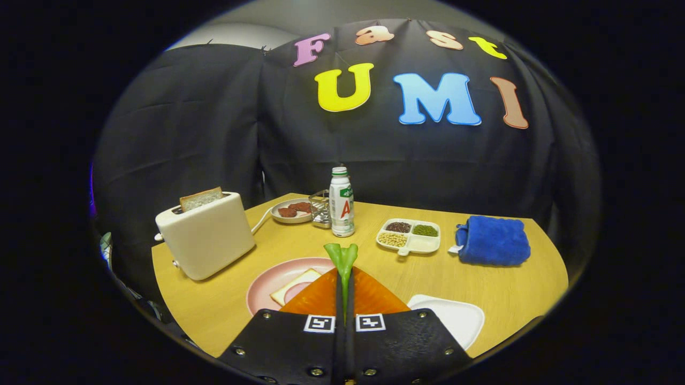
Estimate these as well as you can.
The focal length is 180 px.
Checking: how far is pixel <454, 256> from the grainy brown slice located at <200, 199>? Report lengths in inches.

About 22.8 inches.

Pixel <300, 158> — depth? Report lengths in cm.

About 89.6 centimetres.

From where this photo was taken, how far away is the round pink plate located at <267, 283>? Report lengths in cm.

About 25.5 centimetres.

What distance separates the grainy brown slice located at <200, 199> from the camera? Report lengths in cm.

About 28.6 centimetres.

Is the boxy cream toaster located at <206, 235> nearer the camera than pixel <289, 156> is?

Yes.

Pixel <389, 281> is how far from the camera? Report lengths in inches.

About 11.2 inches.

